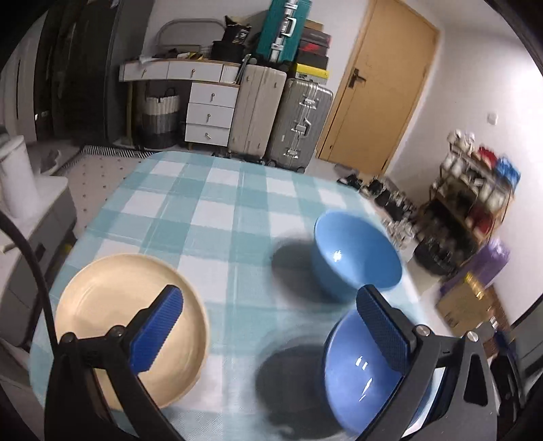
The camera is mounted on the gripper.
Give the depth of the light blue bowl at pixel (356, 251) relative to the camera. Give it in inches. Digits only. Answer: 14.6
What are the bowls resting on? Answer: a table covered with a cloth
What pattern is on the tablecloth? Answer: checks
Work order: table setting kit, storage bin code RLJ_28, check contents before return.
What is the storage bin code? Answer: RLJ_28
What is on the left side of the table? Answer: It is a cream-coloured oval plate.
